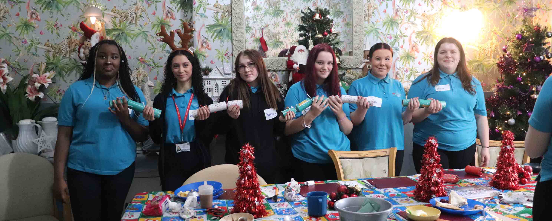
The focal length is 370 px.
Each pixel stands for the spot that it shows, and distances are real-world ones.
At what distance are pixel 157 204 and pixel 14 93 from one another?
256cm

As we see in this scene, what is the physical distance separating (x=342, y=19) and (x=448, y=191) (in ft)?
9.09

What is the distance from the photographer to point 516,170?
5.31ft

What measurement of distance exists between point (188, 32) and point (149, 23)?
3.35ft

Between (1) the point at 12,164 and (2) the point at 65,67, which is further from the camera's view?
(2) the point at 65,67

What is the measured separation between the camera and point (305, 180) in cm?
230

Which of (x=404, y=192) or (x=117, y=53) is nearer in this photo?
(x=404, y=192)

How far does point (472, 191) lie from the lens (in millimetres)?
1537

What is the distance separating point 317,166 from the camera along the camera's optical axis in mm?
2244

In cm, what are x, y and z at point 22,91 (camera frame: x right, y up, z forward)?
(-215, 16, 313)

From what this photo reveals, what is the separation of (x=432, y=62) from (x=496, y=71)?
2.76 feet

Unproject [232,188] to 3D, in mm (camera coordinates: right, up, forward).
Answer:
(-208, -372, 1769)

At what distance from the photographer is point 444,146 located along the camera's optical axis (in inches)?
92.2

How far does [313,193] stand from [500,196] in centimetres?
76

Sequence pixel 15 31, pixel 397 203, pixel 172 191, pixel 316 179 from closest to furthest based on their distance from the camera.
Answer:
pixel 397 203, pixel 172 191, pixel 316 179, pixel 15 31

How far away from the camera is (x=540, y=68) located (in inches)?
147

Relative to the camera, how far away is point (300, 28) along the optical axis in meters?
3.51

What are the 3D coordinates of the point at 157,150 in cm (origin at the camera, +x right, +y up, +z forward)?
(-102, -35, 320)

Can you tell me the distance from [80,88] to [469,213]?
6.34 ft

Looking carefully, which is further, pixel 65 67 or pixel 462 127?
pixel 65 67

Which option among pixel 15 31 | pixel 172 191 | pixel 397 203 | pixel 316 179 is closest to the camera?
pixel 397 203

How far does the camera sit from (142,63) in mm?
3516

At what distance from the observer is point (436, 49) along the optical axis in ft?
8.10
